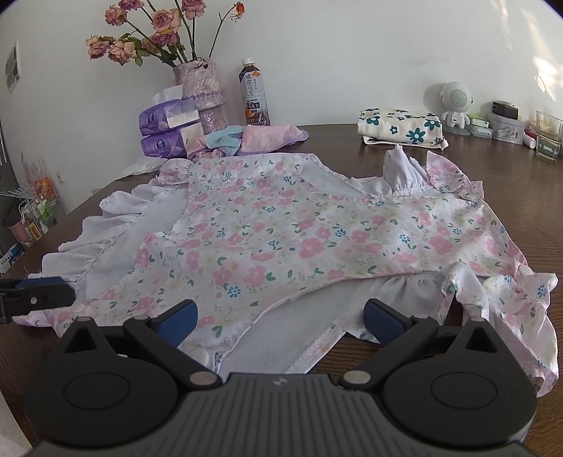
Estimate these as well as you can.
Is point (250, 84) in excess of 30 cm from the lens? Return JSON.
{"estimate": true}
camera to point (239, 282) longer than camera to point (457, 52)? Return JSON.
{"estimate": false}
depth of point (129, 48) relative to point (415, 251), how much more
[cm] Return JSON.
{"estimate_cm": 25.3}
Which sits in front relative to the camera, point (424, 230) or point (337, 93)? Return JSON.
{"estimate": "point (424, 230)"}
